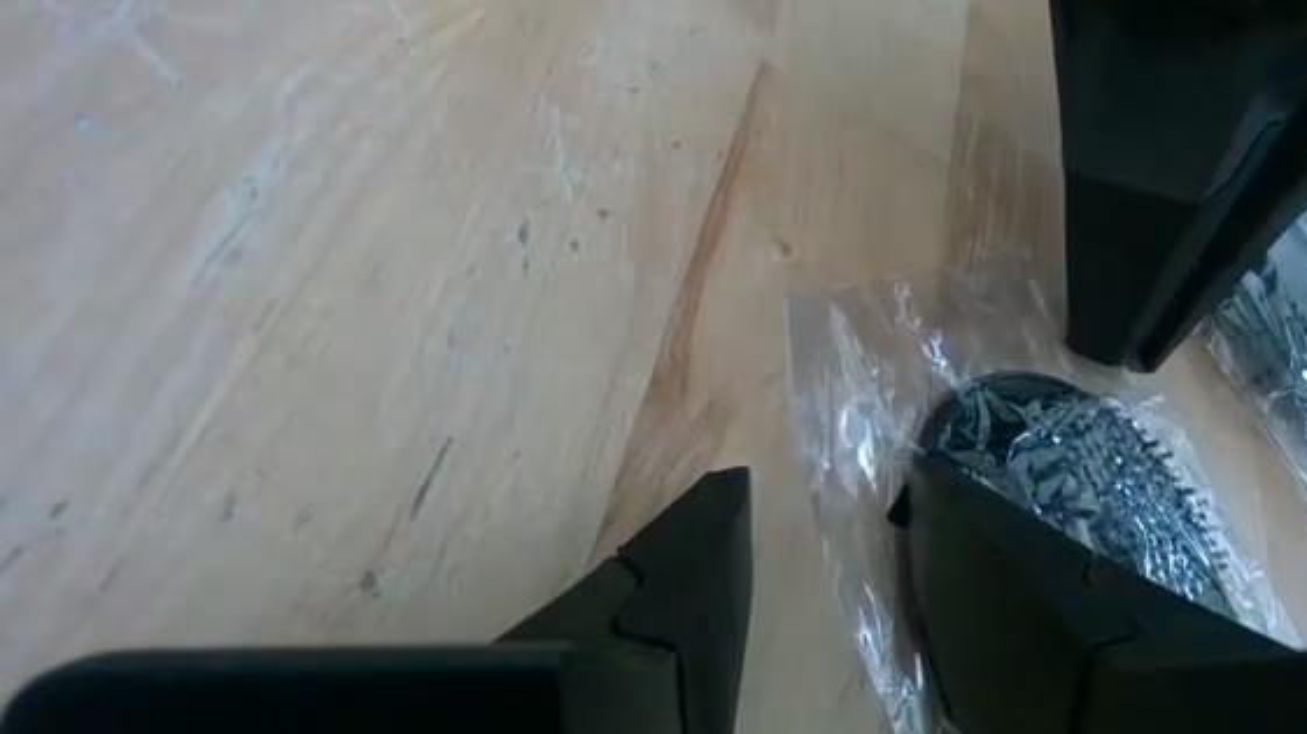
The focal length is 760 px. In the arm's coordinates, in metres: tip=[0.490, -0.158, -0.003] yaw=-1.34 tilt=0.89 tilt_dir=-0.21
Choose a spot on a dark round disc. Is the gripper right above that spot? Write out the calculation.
Dark round disc: at (1077, 481)
Where the gripper would land: (811, 488)
Offset right in the picture ≈ 0.054 m
Offset up in the picture ≈ 0.006 m
Picture right, in the arm's axes = (cos(yaw), sin(yaw)) = (cos(-1.34), sin(-1.34)) = (0.229, -0.973)
Picture up, in the arm's axes = (-sin(yaw), cos(yaw)) = (0.973, 0.229)
Move = offset right × picture right + offset up × picture up = 0.054 × (0.229, -0.973) + 0.006 × (0.973, 0.229) = (0.018, -0.051) m
Goal = tip + move = (0.490, -0.158) + (0.018, -0.051) = (0.508, -0.209) m
Length of the move = √(0.018² + (-0.051)²) = 0.054 m
Lined up (within 0.02 m)? 0.054 ≥ 0.02, so no
